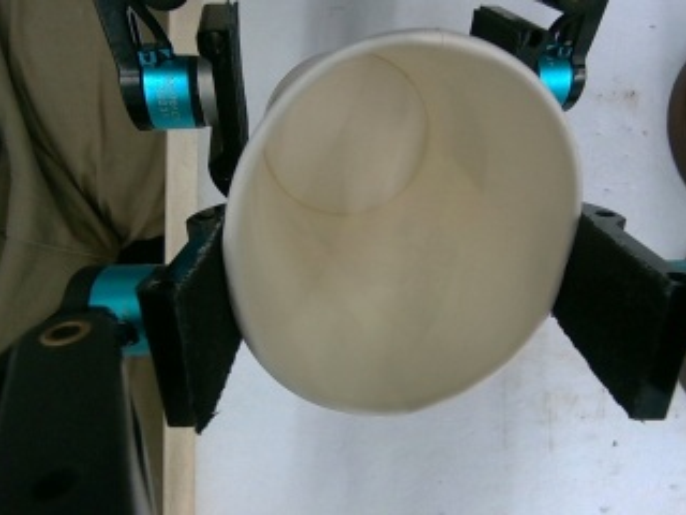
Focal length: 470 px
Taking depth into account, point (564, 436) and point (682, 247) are 11.2 centimetres apart.
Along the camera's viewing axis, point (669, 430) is 22.2 centimetres out.
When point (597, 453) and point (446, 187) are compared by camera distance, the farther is point (597, 453).
